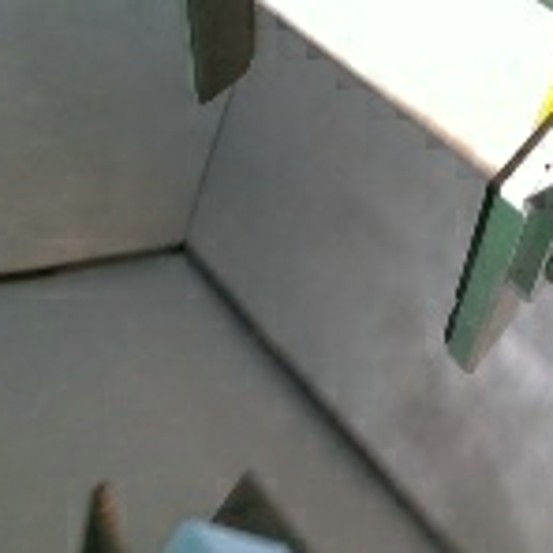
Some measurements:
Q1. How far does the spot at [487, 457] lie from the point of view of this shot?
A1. Approx. 39.0 centimeters

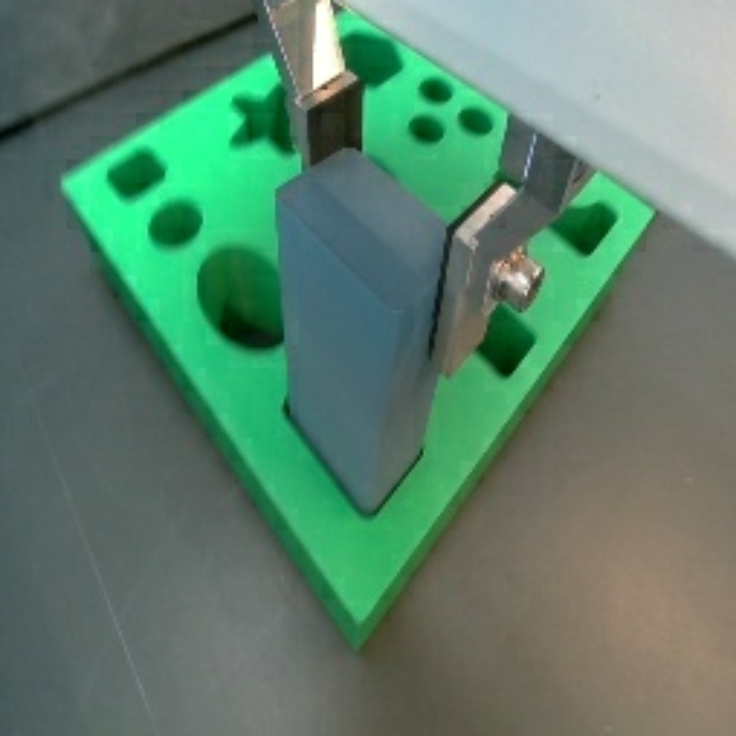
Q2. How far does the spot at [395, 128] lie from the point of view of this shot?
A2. Approx. 26.7 centimeters

